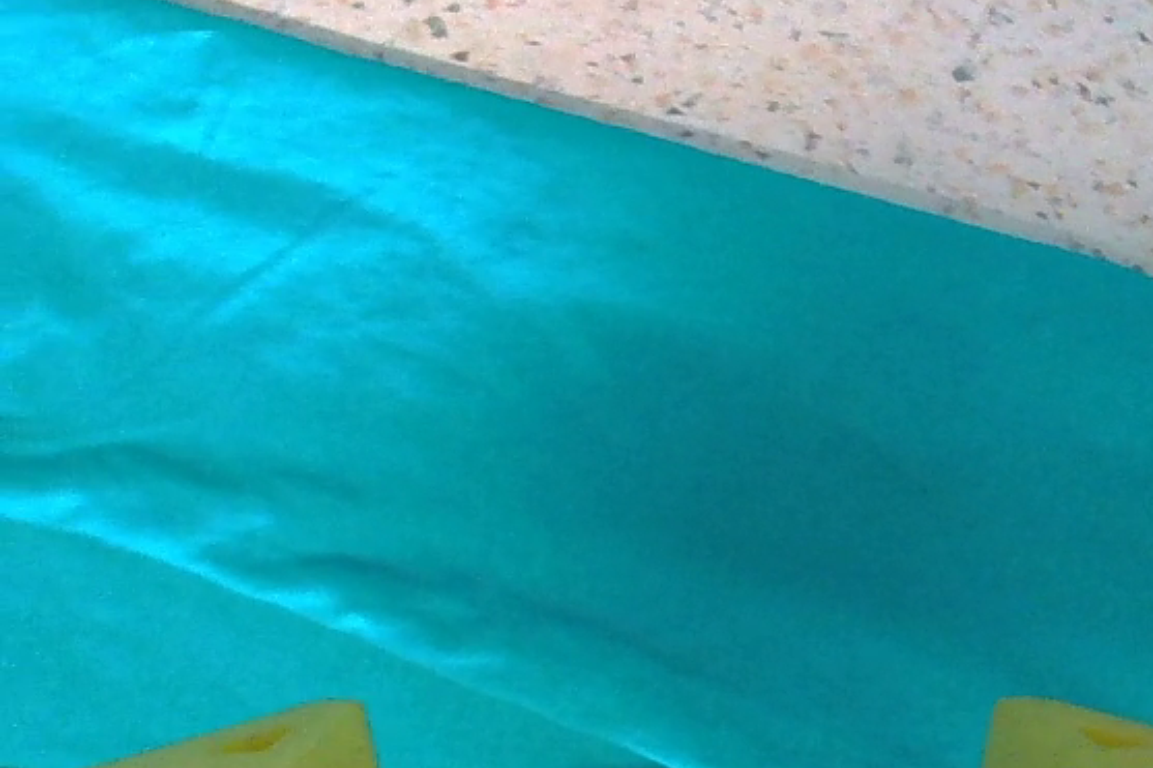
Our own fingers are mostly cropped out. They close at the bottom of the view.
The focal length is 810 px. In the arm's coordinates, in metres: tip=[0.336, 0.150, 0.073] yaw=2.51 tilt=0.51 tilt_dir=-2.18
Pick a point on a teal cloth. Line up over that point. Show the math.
Teal cloth: pixel (677, 481)
Spot straight below the gripper: (680, 638)
Error right in the picture: about 0.000 m
Error up in the picture: about 0.029 m
Picture right, in the arm's axes = (cos(yaw), sin(yaw)) = (cos(2.51), sin(2.51)) = (-0.807, 0.590)
Picture up, in the arm's axes = (-sin(yaw), cos(yaw)) = (-0.590, -0.807)
Move = error right * picture right + error up * picture up = 0.000 * (-0.807, 0.590) + 0.029 * (-0.590, -0.807) = (-0.017, -0.023) m
Target = tip + move = (0.336, 0.150) + (-0.017, -0.023) = (0.319, 0.127) m
Length of the move = sqrt((-0.017)^2 + (-0.023)^2) = 0.029 m
Lined up before the move (within 0.02 m)? 0.029 >= 0.02, so no
